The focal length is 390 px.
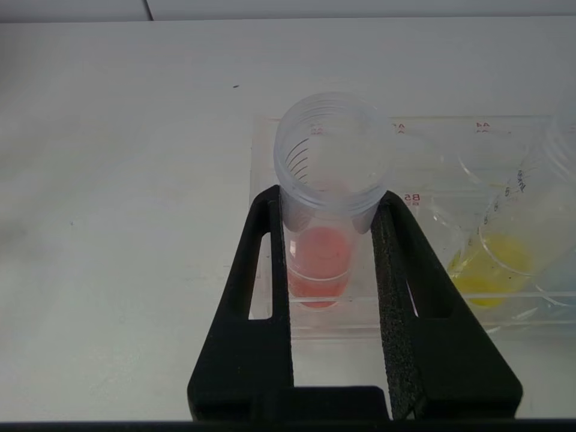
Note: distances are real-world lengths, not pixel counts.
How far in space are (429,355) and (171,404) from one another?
15.5 cm

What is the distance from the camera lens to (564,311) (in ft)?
0.667

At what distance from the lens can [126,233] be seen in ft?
0.756

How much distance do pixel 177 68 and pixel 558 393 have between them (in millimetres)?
317

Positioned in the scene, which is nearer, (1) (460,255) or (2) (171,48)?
(1) (460,255)

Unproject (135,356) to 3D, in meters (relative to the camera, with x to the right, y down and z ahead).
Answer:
(-0.076, 0.071, 0.196)

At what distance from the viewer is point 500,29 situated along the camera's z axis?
32.0cm

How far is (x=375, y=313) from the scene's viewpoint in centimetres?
20.3

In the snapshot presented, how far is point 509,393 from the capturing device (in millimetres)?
63

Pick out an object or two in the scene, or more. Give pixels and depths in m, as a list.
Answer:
- rack (515, 326): 0.200 m

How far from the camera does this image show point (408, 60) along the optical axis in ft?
0.988

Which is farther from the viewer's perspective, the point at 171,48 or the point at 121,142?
the point at 171,48

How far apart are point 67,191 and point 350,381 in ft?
0.665

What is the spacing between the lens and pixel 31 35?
320 millimetres

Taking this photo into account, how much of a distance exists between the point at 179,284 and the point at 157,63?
0.184 metres

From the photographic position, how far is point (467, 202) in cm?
23.6

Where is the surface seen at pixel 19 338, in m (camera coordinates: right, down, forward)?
(-0.139, 0.063, 0.201)

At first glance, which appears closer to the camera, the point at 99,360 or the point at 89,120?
the point at 99,360
